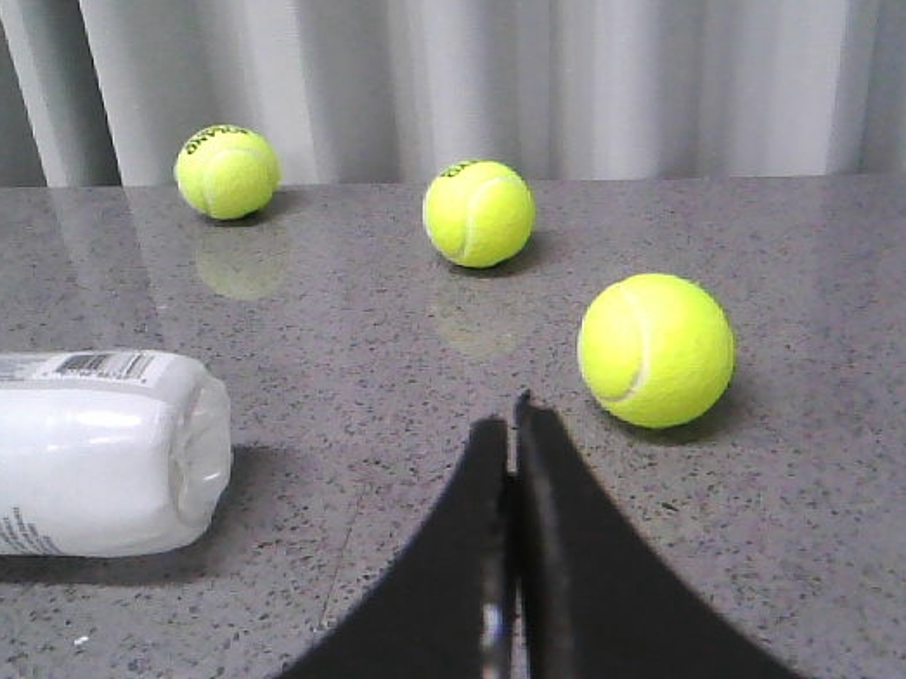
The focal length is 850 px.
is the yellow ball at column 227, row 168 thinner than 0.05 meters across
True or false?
False.
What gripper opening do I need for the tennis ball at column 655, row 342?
Approx. 6.7 centimeters.
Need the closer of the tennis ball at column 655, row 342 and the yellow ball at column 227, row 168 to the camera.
The tennis ball.
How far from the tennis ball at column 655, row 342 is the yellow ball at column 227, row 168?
Approx. 35.7 centimeters.
